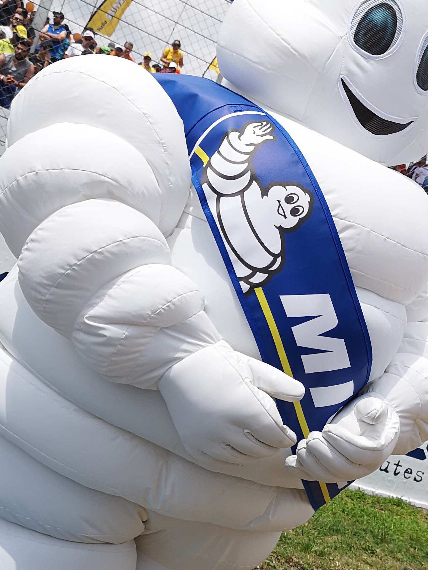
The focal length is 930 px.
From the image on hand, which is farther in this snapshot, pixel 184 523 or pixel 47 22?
pixel 47 22

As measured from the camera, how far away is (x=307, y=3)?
221cm

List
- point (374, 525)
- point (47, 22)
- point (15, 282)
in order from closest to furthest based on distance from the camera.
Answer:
1. point (15, 282)
2. point (374, 525)
3. point (47, 22)

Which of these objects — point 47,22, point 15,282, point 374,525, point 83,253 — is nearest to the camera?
point 83,253

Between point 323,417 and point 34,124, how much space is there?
0.87m

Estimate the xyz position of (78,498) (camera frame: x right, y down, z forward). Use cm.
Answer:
(-28, 45, 194)

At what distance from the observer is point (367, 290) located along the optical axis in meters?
2.05

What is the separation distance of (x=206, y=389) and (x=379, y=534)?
4195mm

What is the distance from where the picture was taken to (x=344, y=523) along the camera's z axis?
5.54m

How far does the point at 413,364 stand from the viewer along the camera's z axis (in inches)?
84.3

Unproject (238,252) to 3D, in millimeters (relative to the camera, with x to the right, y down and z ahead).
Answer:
(51, -66, 1953)

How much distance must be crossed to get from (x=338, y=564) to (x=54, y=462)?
333cm

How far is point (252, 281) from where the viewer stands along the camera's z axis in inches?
76.3

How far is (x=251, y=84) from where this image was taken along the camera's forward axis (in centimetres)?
219

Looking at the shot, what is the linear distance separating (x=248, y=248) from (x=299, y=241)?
108mm

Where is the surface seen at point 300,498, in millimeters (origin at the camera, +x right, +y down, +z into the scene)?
(204, 503, 2140)

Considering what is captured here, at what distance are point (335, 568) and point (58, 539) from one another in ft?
10.5

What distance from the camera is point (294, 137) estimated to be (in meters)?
2.07

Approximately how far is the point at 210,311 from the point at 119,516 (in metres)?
0.48

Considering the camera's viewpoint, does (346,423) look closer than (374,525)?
Yes

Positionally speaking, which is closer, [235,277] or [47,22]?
[235,277]

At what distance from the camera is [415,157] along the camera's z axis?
2.42 metres

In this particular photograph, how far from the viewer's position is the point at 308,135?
2096 mm
